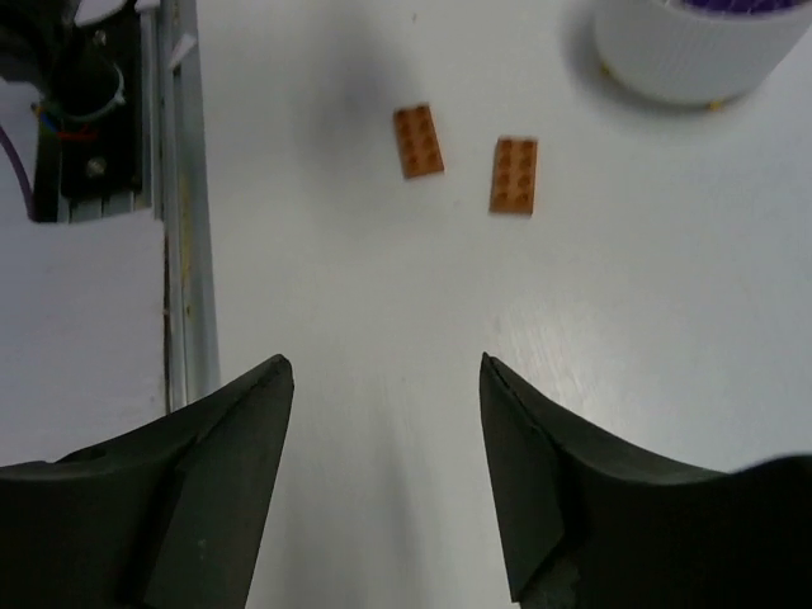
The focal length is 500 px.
**Question:** Tell me the along-axis distance from the gripper's tips to the round white divided dish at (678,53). Measure in m. Number only.
**Answer:** 0.271

**Question:** From the jaws, how far left or right is the round white divided dish in m? Number only. Count left as positive.
**Answer:** -0.191

